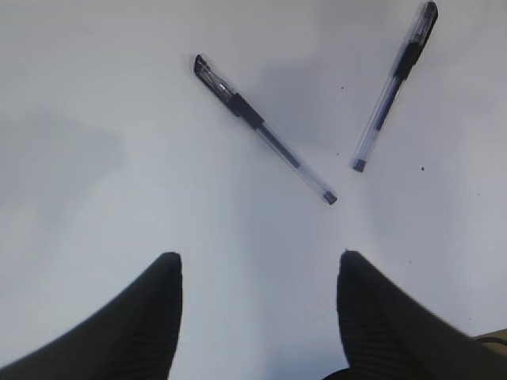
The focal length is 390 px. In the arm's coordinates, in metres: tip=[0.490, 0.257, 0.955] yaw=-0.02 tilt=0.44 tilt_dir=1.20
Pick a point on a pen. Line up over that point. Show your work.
Pen: pixel (210, 77)
Spot straight below the gripper: (221, 228)
Offset right in the picture ≈ -0.009 m
Offset up in the picture ≈ 0.114 m
Picture right, in the arm's axes = (cos(yaw), sin(yaw)) = (cos(-0.02), sin(-0.02)) = (1.000, -0.020)
Picture up, in the arm's axes = (-sin(yaw), cos(yaw)) = (0.020, 1.000)
Move = offset right × picture right + offset up × picture up = -0.009 × (1.000, -0.020) + 0.114 × (0.020, 1.000) = (-0.007, 0.114) m
Target = tip + move = (0.490, 0.257) + (-0.007, 0.114) = (0.483, 0.371) m
Length of the move = √((-0.007)² + 0.114²) = 0.114 m
Already lined up (within 0.02 m)? 0.114 ≥ 0.02, so no
